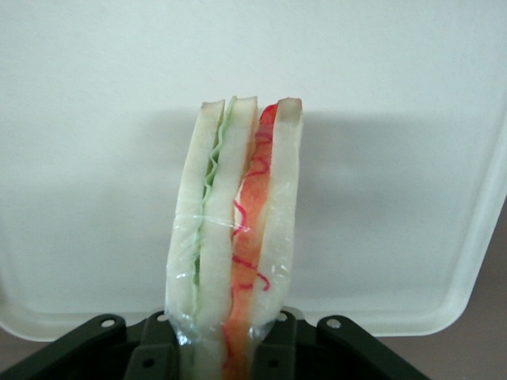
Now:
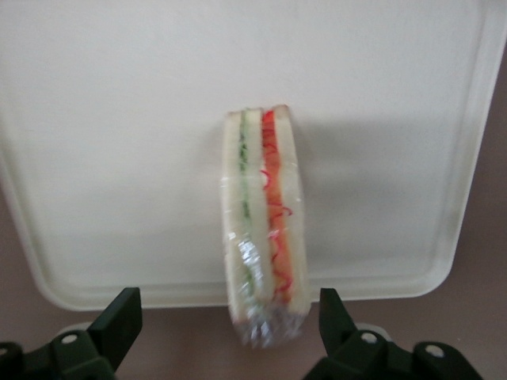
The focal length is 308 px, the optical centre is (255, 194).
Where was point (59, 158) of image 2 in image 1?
[25, 164]
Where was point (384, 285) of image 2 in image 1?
[391, 321]
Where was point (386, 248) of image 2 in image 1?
[397, 281]
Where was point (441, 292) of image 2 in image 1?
[451, 330]
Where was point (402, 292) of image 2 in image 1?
[411, 330]
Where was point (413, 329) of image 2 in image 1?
[417, 367]
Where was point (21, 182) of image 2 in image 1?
out of view
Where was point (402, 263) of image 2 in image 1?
[412, 297]
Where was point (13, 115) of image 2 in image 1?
out of view
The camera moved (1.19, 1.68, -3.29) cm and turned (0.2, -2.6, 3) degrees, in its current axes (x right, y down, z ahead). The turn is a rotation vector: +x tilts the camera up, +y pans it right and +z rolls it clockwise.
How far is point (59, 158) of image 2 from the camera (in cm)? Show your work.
Match in image 1: (25, 164)
Lens distortion: small
Corrected for the turn = (25, 164) rotated by (-0.2, 2.6, -3) degrees = (45, 177)
Parallax in y = 177 − 158 = 19 px
Pixels from centre = 177 − 194 = -17 px
Depth = (focal length × move down − pixels from centre × move ahead) / parallax = (308 × 1.68 − (-17) × (-3.29)) / 19 = (517.44 − 55.93) / 19 = 461.51 / 19 = 24.3 cm
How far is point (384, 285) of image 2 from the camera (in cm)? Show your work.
Match in image 1: (391, 321)
Lens distortion: small
Corrected for the turn = (391, 321) rotated by (-0.2, 2.6, -3) degrees = (415, 317)
Parallax in y = 317 − 285 = 32 px
Pixels from centre = 317 − 194 = 123 px
Depth = (focal length × move down − pixels from centre × move ahead) / parallax = (308 × 1.68 − 123 × (-3.29)) / 32 = (517.44 − (-404.67)) / 32 = 922.11 / 32 = 28.8 cm
